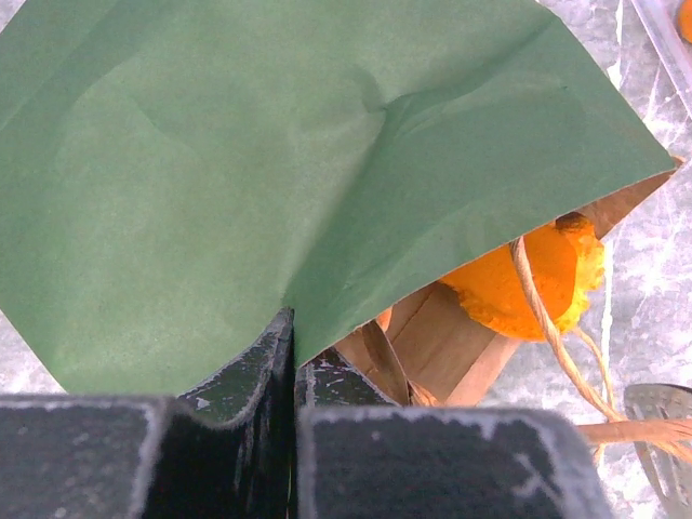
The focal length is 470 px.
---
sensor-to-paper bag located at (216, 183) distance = 0.19 m.
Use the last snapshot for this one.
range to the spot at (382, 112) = 0.18 m.
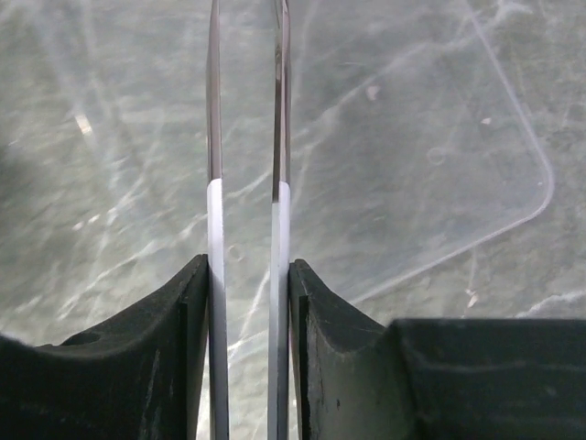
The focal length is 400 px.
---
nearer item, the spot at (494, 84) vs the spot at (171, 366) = The spot at (171, 366).
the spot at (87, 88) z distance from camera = 0.25 m.
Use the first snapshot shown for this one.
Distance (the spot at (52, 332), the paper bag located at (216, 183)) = 0.10 m.
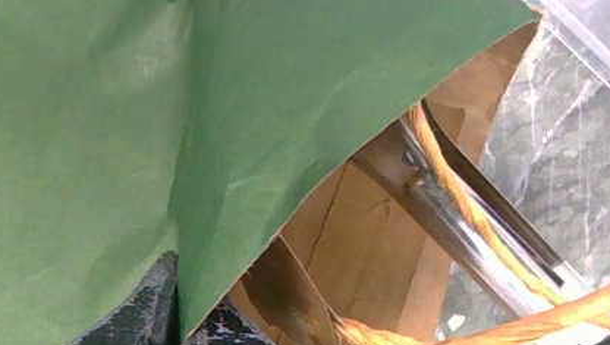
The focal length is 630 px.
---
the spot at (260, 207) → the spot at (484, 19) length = 0.06 m.
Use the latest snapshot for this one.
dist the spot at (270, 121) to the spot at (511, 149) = 0.24 m.
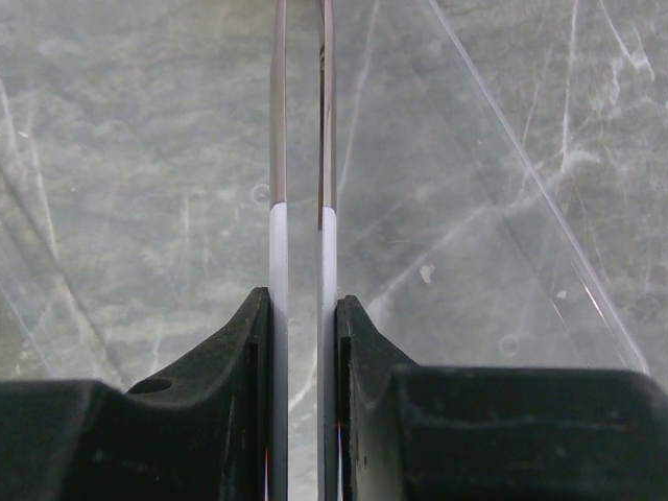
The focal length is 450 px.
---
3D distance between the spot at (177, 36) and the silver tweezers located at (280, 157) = 0.08 m.
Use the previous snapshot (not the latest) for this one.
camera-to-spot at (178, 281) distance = 0.12 m.
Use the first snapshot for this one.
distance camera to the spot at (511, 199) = 0.13 m.
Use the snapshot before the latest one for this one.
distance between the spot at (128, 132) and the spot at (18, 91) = 0.04 m.
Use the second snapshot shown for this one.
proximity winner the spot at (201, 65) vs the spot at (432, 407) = The spot at (432, 407).
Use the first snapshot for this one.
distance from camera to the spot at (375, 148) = 0.17 m.
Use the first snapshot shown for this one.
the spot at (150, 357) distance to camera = 0.18 m.
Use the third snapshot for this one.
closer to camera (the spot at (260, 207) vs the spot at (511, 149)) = The spot at (260, 207).
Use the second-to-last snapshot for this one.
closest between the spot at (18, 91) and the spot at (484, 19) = The spot at (484, 19).
